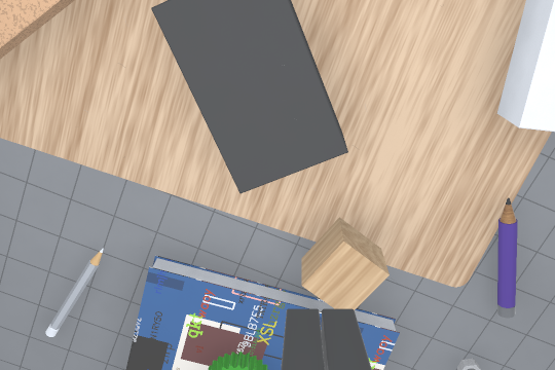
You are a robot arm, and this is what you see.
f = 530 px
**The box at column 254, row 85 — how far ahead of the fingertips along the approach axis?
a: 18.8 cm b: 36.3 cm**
a: 18.8 cm

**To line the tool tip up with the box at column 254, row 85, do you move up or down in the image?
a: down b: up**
b: up

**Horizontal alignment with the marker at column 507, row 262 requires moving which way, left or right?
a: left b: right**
b: right

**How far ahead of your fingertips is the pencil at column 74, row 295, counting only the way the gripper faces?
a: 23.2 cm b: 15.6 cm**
a: 23.2 cm

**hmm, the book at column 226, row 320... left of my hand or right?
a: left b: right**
a: left

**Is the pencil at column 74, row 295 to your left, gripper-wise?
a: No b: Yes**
b: Yes

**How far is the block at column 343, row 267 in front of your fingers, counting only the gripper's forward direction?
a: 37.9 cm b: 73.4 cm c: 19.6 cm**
c: 19.6 cm

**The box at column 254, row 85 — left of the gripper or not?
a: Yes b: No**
a: Yes

